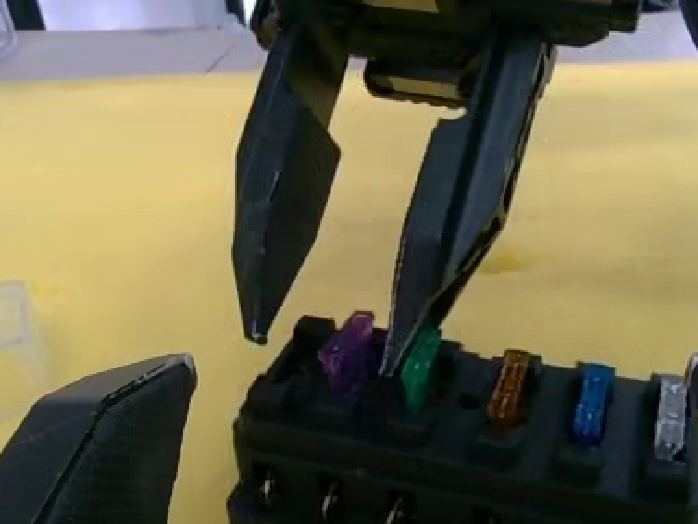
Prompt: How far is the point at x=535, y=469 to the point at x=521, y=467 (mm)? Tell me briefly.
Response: Roughly 3 mm in a straight line.

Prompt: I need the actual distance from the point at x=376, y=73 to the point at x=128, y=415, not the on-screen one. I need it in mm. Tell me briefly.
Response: About 129 mm apart.

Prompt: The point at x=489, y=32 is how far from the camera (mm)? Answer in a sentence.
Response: That's 156 mm.

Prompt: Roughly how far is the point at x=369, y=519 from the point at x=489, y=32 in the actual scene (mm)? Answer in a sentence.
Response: They're about 107 mm apart.

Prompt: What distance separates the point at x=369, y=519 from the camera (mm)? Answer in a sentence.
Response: The point at x=369, y=519 sits about 155 mm away.

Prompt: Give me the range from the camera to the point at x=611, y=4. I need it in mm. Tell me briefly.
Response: Somewhere near 139 mm.

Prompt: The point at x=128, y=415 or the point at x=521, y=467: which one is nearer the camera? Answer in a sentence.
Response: The point at x=128, y=415 is closer to the camera.

